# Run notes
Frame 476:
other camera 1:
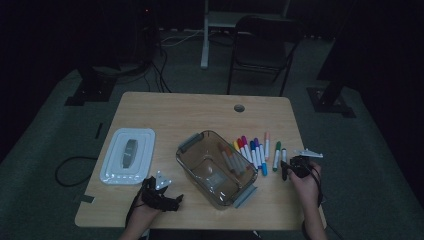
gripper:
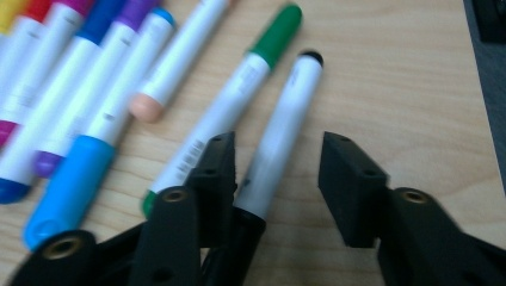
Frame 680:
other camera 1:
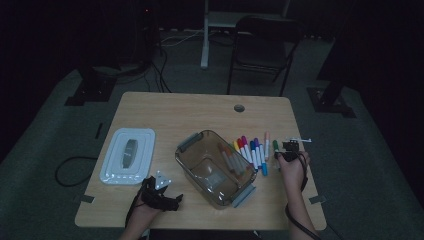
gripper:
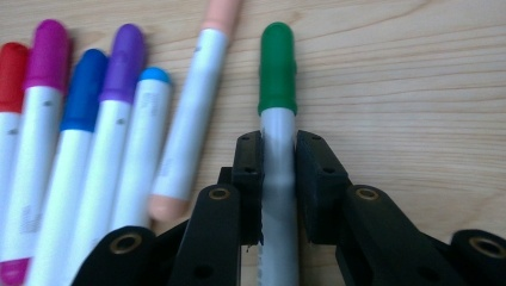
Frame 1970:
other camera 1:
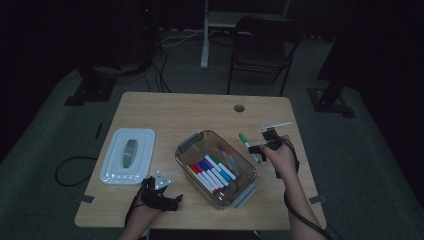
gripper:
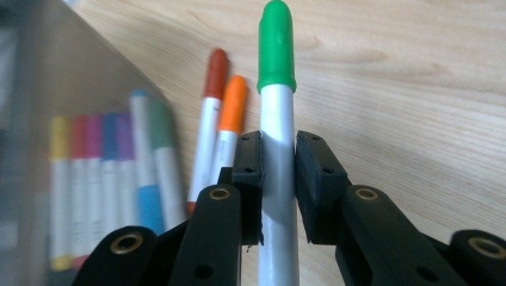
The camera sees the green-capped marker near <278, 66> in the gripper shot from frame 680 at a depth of 9.9 cm.
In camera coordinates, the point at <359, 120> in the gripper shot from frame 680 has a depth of 11.6 cm.
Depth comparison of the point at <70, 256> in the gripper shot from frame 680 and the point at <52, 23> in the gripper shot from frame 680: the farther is the point at <52, 23> in the gripper shot from frame 680.
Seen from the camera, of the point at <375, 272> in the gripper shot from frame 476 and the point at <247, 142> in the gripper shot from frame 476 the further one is the point at <247, 142> in the gripper shot from frame 476.
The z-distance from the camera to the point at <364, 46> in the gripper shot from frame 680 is 12.7 cm.
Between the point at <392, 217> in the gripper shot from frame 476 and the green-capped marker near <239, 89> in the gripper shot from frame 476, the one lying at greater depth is the green-capped marker near <239, 89> in the gripper shot from frame 476.
